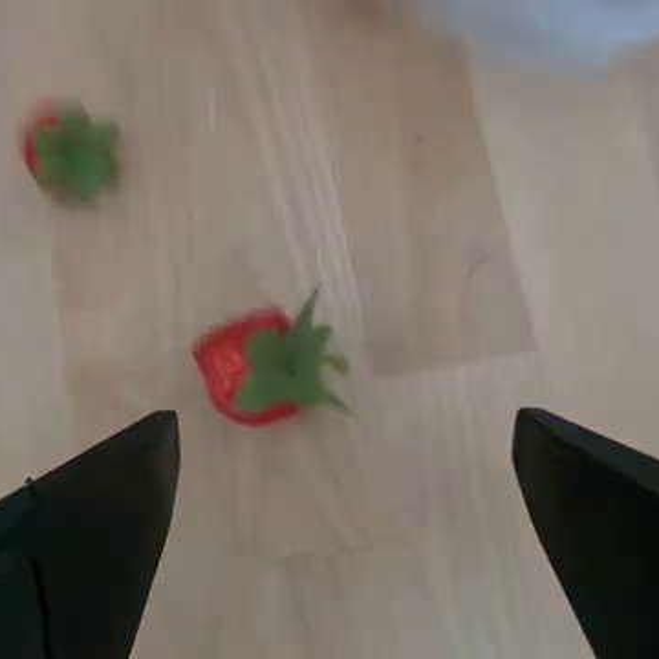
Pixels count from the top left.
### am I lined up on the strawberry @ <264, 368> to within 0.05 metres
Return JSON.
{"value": true}

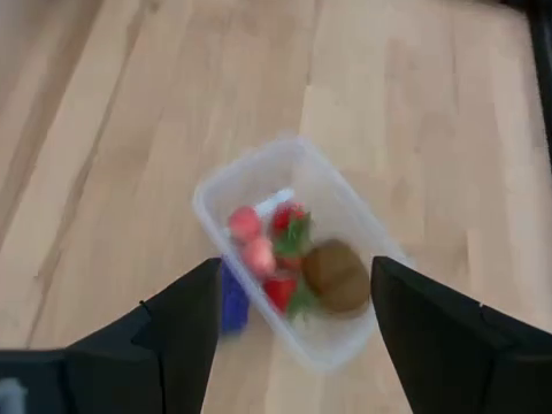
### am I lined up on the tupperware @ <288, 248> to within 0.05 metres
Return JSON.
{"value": false}

